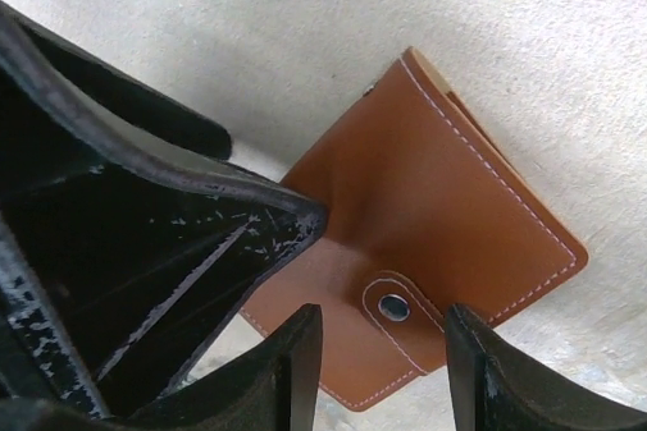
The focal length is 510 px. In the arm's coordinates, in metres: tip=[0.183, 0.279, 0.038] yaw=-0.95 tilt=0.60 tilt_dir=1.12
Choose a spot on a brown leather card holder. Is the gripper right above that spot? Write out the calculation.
Brown leather card holder: pixel (438, 227)
Spot straight below the gripper: (388, 305)
Offset right in the picture ≈ 0.014 m
Offset up in the picture ≈ 0.025 m
Picture right, in the arm's axes = (cos(yaw), sin(yaw)) = (cos(-0.95), sin(-0.95)) = (0.582, -0.813)
Picture up, in the arm's axes = (-sin(yaw), cos(yaw)) = (0.813, 0.582)
Move = offset right × picture right + offset up × picture up = 0.014 × (0.582, -0.813) + 0.025 × (0.813, 0.582) = (0.028, 0.003) m
Target = tip + move = (0.183, 0.279) + (0.028, 0.003) = (0.211, 0.282) m
Distance to move = √(0.028² + 0.003²) = 0.028 m
Lined up (within 0.02 m)? 0.028 ≥ 0.02, so no
